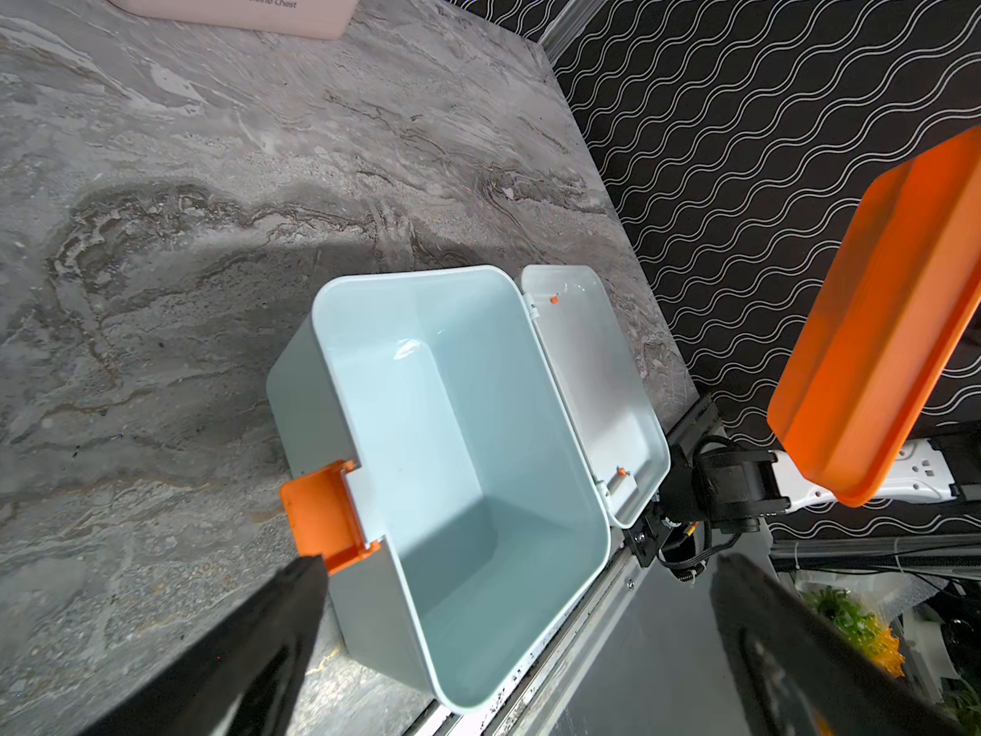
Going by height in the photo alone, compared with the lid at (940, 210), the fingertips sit lower.
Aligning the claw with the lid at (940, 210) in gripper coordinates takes 232 mm to the right and 49 mm up.
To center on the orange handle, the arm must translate left.
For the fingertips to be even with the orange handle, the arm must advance 81 mm.
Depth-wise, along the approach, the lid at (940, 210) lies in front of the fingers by 174 mm.
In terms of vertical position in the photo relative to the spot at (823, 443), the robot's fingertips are further down.
